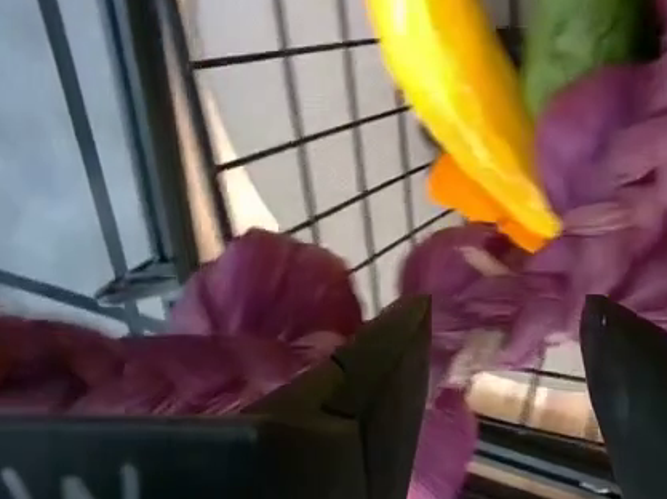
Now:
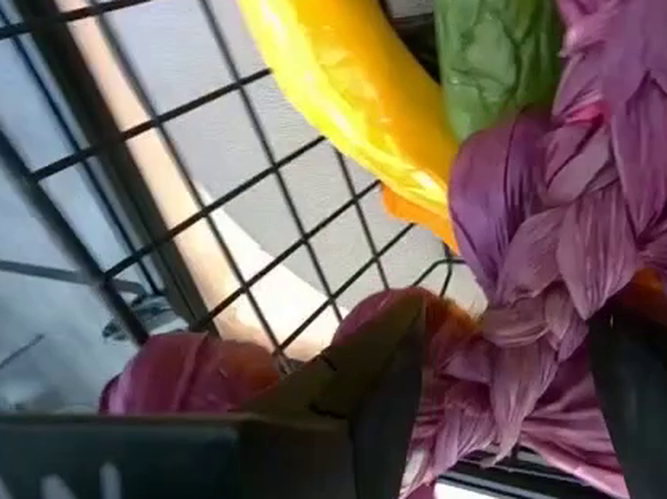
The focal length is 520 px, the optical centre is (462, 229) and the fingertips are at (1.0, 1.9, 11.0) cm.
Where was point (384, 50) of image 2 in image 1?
[487, 40]
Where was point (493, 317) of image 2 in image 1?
[582, 211]
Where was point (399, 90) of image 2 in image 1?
[494, 75]
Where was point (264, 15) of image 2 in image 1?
[391, 1]
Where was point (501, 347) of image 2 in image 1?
[587, 236]
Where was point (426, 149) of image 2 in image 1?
[504, 123]
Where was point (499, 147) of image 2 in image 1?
[597, 88]
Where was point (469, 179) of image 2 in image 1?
[564, 114]
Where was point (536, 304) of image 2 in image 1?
[632, 193]
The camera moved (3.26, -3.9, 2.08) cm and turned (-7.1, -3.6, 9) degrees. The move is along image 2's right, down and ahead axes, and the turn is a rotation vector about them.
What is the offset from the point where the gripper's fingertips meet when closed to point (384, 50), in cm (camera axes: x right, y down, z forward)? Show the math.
Match in image 1: (487, 40)
Lens distortion: small
Corrected for the turn = (487, 40) rotated by (7.1, 3.6, -9) degrees = (485, -42)
Shift in x = 485 - 384 = 101 px
Pixels from centre = 485 - 462 = 23 px
Depth = (focal length * move right - pixels from centre * move ahead) / shift = (520 * 3.26 - 23 * 2.08) / 101 = (1695.2 - 47.84) / 101 = 1647.36 / 101 = 16.3 cm
Right of the camera = (x - centre x) * depth / focal length = (384 - 462) * 16.3 / 520 = -2.4 cm
Down from the camera = (y - centre y) * depth / focal length = (50 - 229) * 16.3 / 520 = -5.6 cm
From the fingertips = (right, down, depth) - fingertips = (-2.4, -5.6, 16.3) - (1.0, 1.9, 11.0) = (-3.4, -7.5, 5.3) cm
Would the fingertips close on that exact spot? no
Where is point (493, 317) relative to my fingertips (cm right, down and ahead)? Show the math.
Match in image 1: (582, 211)
Lens distortion: small
Corrected for the turn = (582, 211) rotated by (7.1, 3.6, -9) degrees = (609, 123)
Shift in y = 123 - 317 = -194 px
Pixels from centre = 123 - 229 = -106 px
Depth = (focal length * move down - pixels from centre * move ahead) / shift = (520 * (-3.9) - (-106) * 2.08) / (-194) = (-2028 - (-220.48)) / (-194) = -1807.52 / (-194) = 9.3 cm
Right of the camera = (x - centre x) * depth / focal length = (493 - 462) * 9.3 / 520 = 0.6 cm
Down from the camera = (y - centre y) * depth / focal length = (317 - 229) * 9.3 / 520 = 1.6 cm
From the fingertips = (right, down, depth) - fingertips = (0.6, 1.6, 9.3) - (1.0, 1.9, 11.0) = (-0.4, -0.3, -1.7) cm
Would the fingertips close on that exact spot? yes
